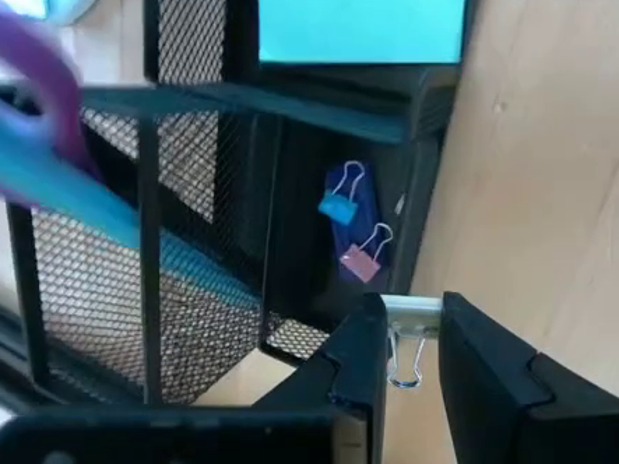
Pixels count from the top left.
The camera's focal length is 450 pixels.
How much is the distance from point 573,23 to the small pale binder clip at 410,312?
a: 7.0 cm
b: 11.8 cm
b
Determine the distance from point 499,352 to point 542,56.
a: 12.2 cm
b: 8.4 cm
a
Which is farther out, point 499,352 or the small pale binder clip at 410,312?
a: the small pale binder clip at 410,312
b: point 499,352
a
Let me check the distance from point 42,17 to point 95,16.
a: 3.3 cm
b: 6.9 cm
a
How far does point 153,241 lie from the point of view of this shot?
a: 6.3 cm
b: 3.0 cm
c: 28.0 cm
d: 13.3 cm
d
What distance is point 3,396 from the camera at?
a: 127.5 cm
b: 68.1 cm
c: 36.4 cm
c
